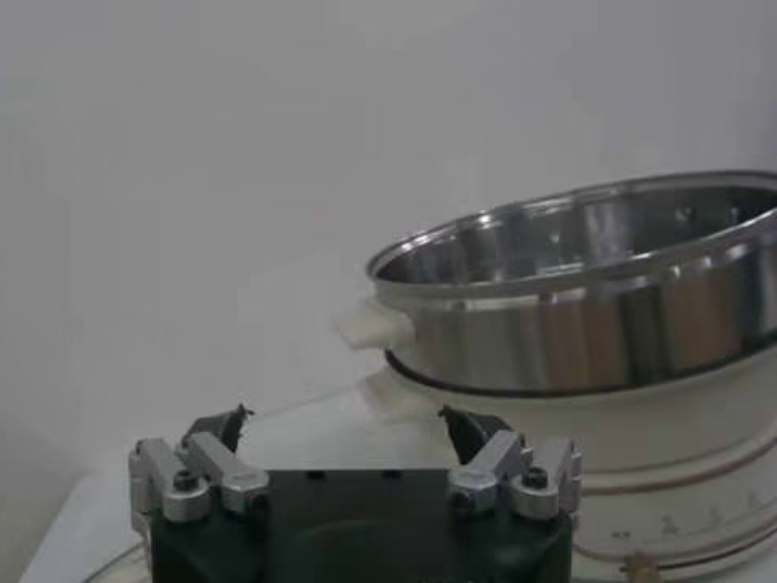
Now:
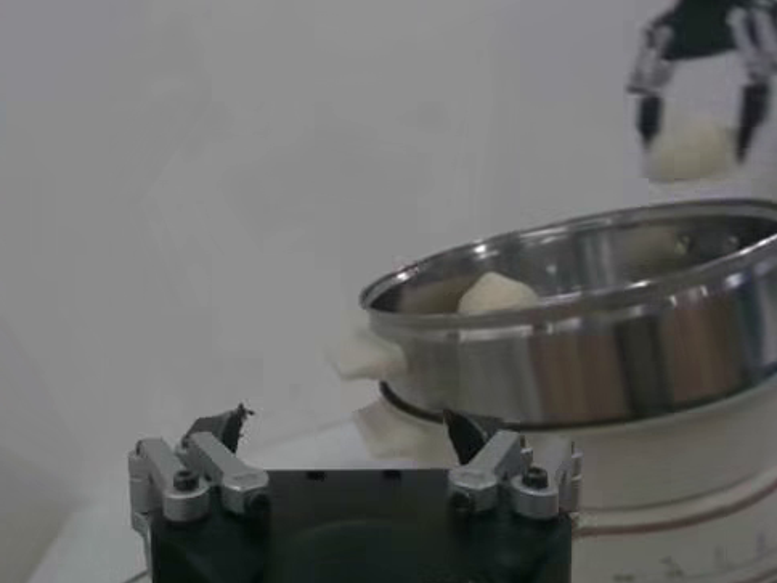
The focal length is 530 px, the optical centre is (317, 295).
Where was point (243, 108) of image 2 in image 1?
[244, 77]
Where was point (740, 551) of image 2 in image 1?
[733, 509]
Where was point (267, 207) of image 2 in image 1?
[269, 179]
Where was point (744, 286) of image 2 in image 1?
[746, 257]
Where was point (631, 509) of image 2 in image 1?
[631, 472]
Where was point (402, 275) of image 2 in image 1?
[406, 245]
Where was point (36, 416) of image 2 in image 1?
[43, 388]
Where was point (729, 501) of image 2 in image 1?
[724, 463]
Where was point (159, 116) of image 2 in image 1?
[160, 86]
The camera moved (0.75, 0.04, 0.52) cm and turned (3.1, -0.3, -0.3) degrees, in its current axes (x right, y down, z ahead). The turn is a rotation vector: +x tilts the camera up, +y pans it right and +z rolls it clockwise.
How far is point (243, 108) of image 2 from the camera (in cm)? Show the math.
In image 1: (244, 77)
Lens distortion: small
With the camera's turn undone = (244, 77) rotated by (-3.1, 0.3, 0.3) degrees = (249, 110)
Parallax in x = 249 - 243 = 6 px, too small to triangulate
Depth by eye ≈ 65.8 cm
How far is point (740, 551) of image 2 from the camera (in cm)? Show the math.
In image 1: (733, 509)
Lens distortion: small
With the camera's turn undone = (733, 509) rotated by (-3.1, 0.3, 0.3) degrees = (746, 546)
Parallax in x = 746 - 740 = 6 px, too small to triangulate
Depth by eye ≈ 27.4 cm
